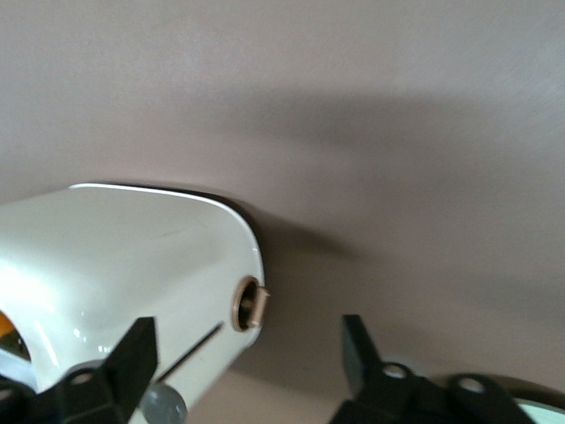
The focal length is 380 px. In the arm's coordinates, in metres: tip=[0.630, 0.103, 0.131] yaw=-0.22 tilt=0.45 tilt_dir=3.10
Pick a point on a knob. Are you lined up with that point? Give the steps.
Knob: pixel (164, 406)
Going straight down, the gripper lands at: (344, 226)
Gap right in the picture: about -0.043 m
Gap up in the picture: about -0.047 m
Picture right, in the arm's axes = (cos(yaw), sin(yaw)) = (cos(-0.22), sin(-0.22)) = (0.976, -0.218)
Picture up, in the arm's axes = (-sin(yaw), cos(yaw)) = (0.218, 0.976)
Move = gap right * picture right + gap up * picture up = -0.043 * (0.976, -0.218) + (-0.047) * (0.218, 0.976) = (-0.052, -0.036) m
Goal = tip + move = (0.630, 0.103) + (-0.052, -0.036) = (0.578, 0.067) m
Distance to move = sqrt((-0.052)^2 + (-0.036)^2) = 0.063 m
Lined up (within 0.02 m)? 0.063 >= 0.02, so no
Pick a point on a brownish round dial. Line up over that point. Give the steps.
Brownish round dial: pixel (251, 304)
Going straight down, the gripper lands at: (344, 226)
Gap right in the picture: about -0.056 m
Gap up in the picture: about -0.051 m
Picture right, in the arm's axes = (cos(yaw), sin(yaw)) = (cos(-0.22), sin(-0.22)) = (0.976, -0.218)
Picture up, in the arm's axes = (-sin(yaw), cos(yaw)) = (0.218, 0.976)
Move = gap right * picture right + gap up * picture up = -0.056 * (0.976, -0.218) + (-0.051) * (0.218, 0.976) = (-0.066, -0.038) m
Goal = tip + move = (0.630, 0.103) + (-0.066, -0.038) = (0.564, 0.065) m
Distance to move = sqrt((-0.066)^2 + (-0.038)^2) = 0.076 m
Lined up already (within 0.02 m)? 0.076 >= 0.02, so no
